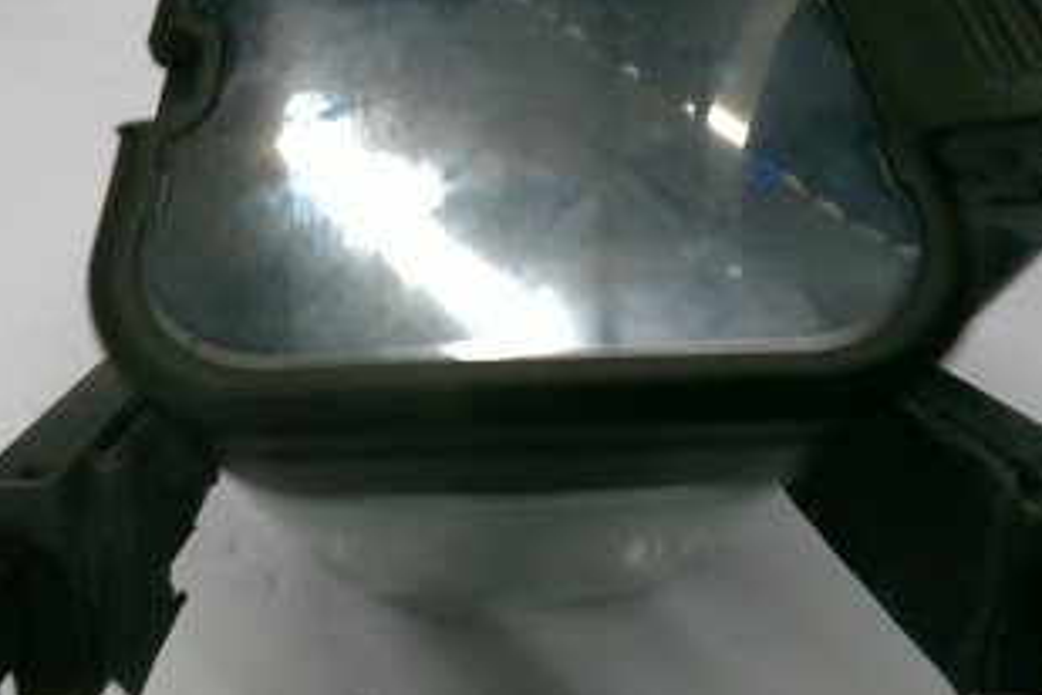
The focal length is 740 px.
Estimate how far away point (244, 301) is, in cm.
6.1
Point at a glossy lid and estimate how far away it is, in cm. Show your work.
Position in the image: (649, 170)
Edge pixels: (177, 136), (875, 136)
Size in the image = 875 - 177 = 698 px
Actual size ≈ 6.5 cm
Depth = focal length × actual size / size in the image = 740 × 6.5 / 698 = 6.9 cm
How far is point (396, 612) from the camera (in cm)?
12.8
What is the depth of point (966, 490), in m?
0.07
